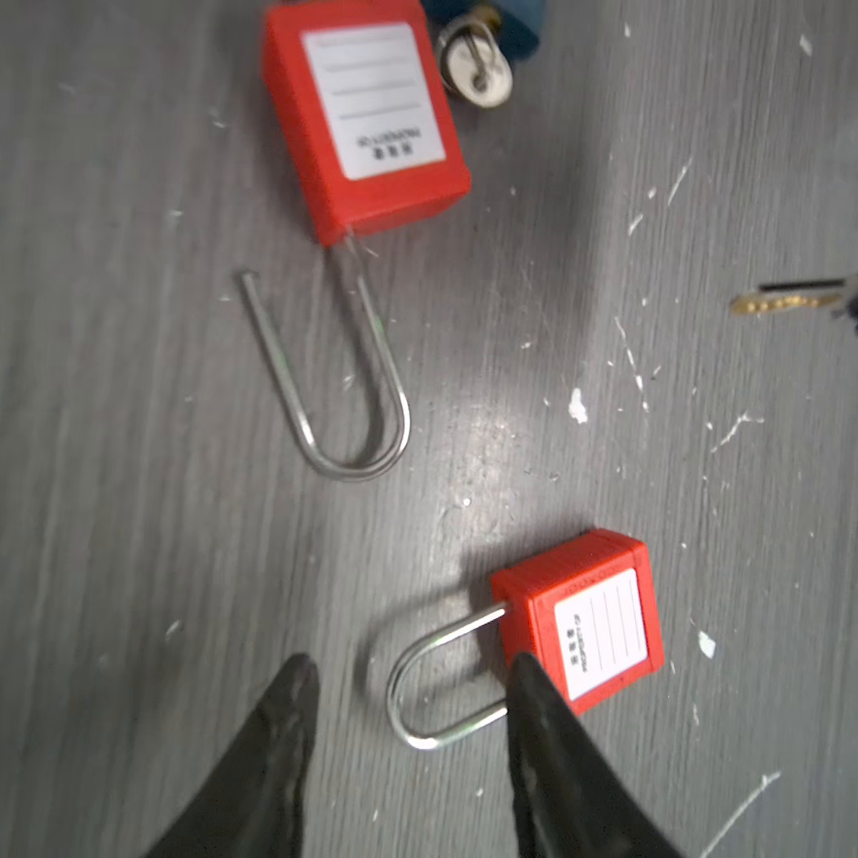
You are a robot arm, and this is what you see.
Prompt: I need the distance from the fingertips to the red padlock @ (573, 609). [mm]
Response: about 65 mm

